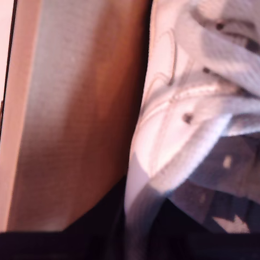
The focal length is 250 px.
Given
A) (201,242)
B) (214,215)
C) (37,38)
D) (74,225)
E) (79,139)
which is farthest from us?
(214,215)

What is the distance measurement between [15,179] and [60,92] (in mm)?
44

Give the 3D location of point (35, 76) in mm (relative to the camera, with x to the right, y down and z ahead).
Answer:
(-40, -23, 105)

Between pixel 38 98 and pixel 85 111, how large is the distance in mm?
23

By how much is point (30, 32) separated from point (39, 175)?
6.4cm

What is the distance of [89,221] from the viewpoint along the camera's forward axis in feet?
0.278

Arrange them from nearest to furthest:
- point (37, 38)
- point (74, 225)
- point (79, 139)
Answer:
point (74, 225), point (37, 38), point (79, 139)

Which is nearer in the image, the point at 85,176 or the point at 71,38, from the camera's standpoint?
the point at 71,38

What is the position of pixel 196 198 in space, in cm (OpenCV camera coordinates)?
(4.2, 4.3, 15.5)

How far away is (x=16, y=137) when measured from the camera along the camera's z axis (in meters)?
0.111

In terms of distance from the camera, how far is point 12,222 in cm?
11.8

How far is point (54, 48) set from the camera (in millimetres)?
106

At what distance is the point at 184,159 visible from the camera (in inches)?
3.01

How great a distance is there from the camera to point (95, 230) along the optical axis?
0.079m

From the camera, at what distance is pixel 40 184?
0.385ft

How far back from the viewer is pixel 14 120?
0.381 feet

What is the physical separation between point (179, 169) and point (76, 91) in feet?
0.209

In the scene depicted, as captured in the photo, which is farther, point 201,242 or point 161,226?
point 161,226

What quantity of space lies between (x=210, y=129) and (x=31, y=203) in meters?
0.090

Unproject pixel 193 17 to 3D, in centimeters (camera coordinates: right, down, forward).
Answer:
(2.4, -4.2, 9.2)

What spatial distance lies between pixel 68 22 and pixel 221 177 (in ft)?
0.386

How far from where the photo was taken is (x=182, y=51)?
0.091m

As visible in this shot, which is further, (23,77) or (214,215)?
(214,215)
